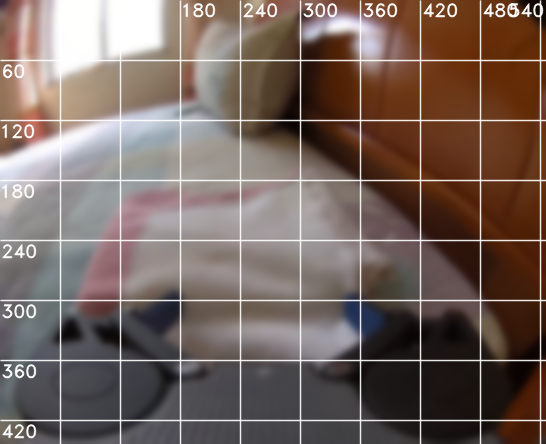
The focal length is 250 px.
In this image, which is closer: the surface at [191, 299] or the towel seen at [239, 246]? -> surface at [191, 299]
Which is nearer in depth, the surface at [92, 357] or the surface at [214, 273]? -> surface at [92, 357]
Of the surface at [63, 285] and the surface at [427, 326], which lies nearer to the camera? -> surface at [427, 326]
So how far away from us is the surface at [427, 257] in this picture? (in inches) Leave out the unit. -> 9.9
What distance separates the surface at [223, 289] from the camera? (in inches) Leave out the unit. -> 6.4
